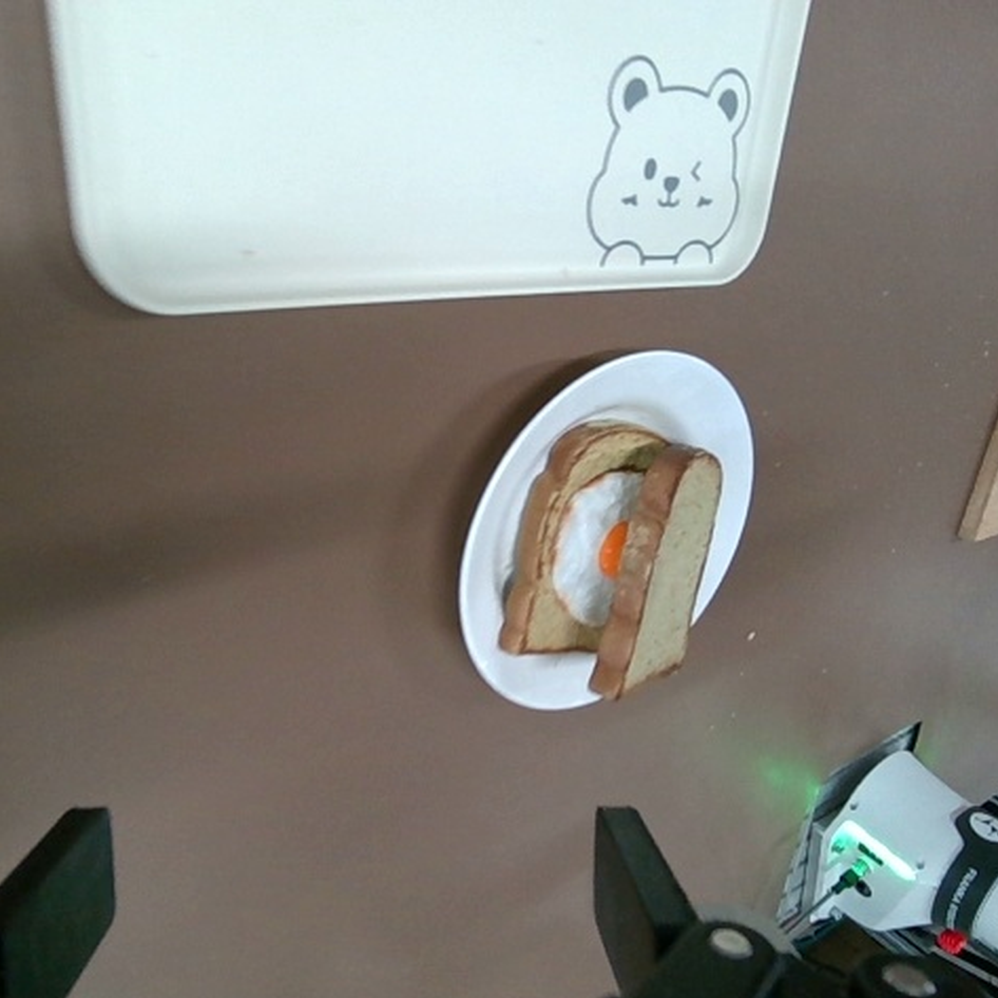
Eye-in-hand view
Which side of the white plate at pixel <271, 152> are the jaws on in the picture, left or right?
Answer:
right
Which direction, right or left, would a robot push the fried egg to get it to the white plate at pixel <271, 152>?
Answer:
left
Will moving the gripper forward by 40 centimeters overshoot the white plate at pixel <271, 152> at the fingertips?
Answer:
yes
To get to the fried egg, does the white plate at pixel <271, 152> need to travel up or down in the frame?
Answer:
down
Would 12 centimeters of travel straight ahead put the fingertips further forward than the fried egg?
Answer:
no
